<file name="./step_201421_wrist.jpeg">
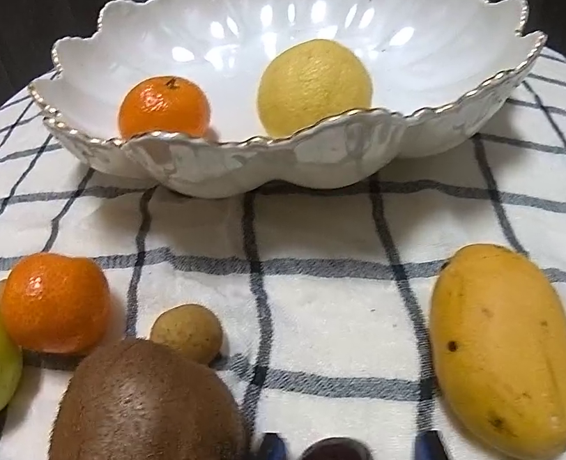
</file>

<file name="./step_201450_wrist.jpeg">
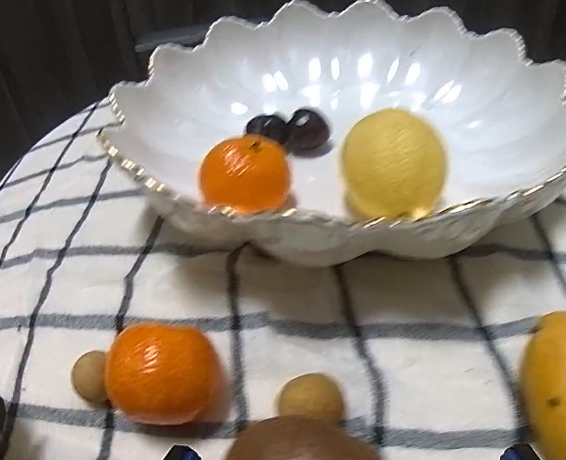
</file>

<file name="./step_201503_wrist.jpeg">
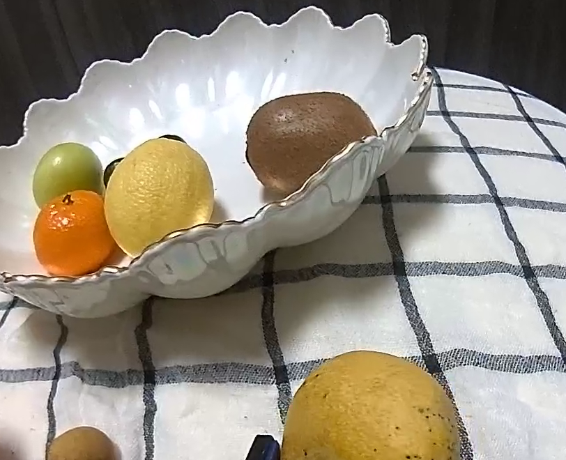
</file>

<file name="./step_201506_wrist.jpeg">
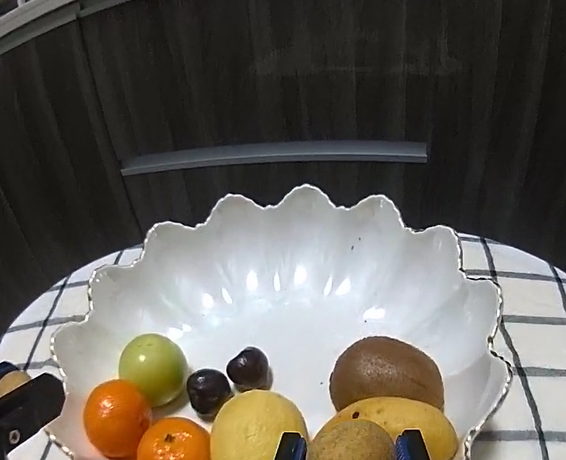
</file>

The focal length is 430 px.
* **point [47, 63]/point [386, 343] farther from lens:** Point [47, 63]
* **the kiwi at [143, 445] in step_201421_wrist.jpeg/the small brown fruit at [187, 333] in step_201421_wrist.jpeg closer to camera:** The kiwi
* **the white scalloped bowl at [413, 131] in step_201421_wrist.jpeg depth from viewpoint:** 15 centimetres
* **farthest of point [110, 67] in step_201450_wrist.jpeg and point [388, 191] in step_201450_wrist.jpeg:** Point [110, 67] in step_201450_wrist.jpeg
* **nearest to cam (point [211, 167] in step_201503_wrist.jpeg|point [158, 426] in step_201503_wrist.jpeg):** Point [158, 426] in step_201503_wrist.jpeg
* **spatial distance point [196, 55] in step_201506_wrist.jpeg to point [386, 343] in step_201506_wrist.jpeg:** 62 centimetres
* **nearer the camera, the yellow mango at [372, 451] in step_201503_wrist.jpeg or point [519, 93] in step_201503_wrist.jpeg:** The yellow mango at [372, 451] in step_201503_wrist.jpeg
